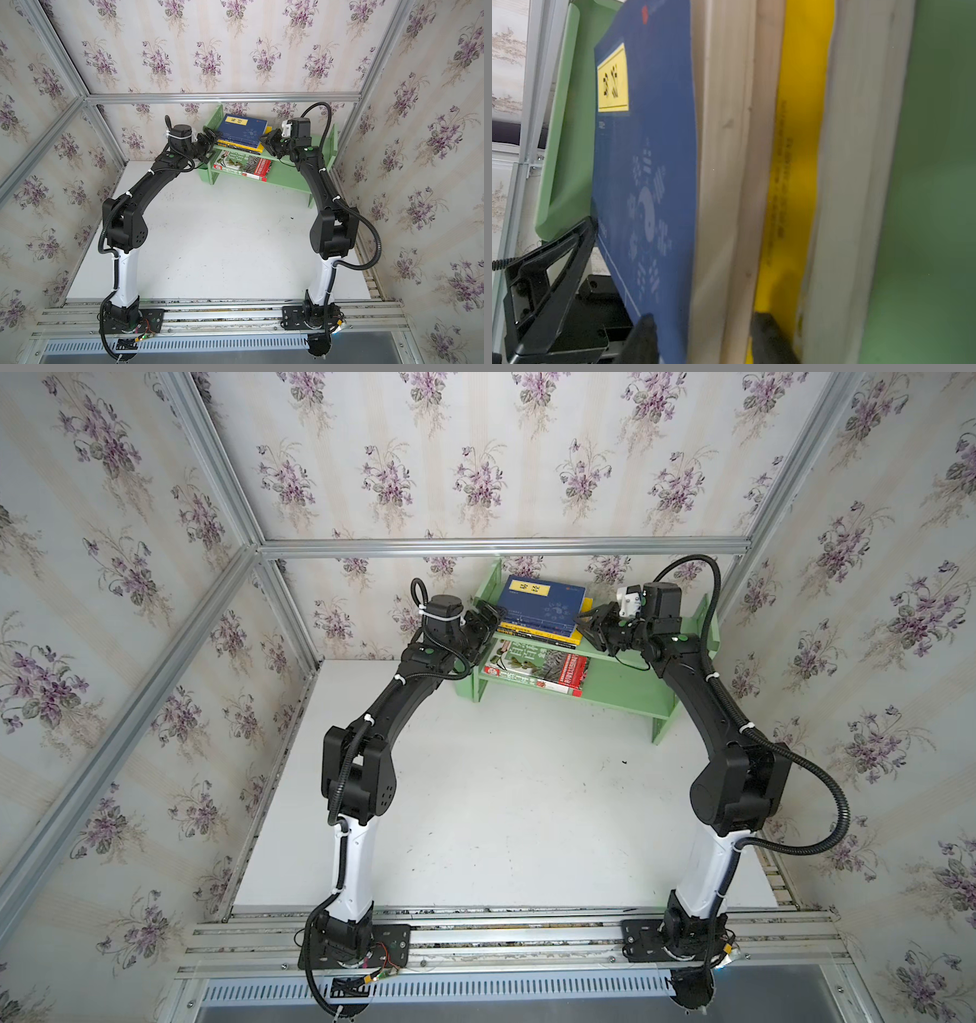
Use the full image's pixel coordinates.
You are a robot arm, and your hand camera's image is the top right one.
**Question:** How far away along the pointing direction is the yellow book near x=801, y=90 from the gripper fingertips? A rough figure will do.
**Answer:** 3 centimetres

**Question:** left or right for the yellow book near x=801, y=90
**Answer:** right

**Question:** Teleop check: in the wrist view, should I jog up or down to line up with the yellow book near x=801, y=90, and how far? A rough figure will do.
**Answer:** up by 6 centimetres

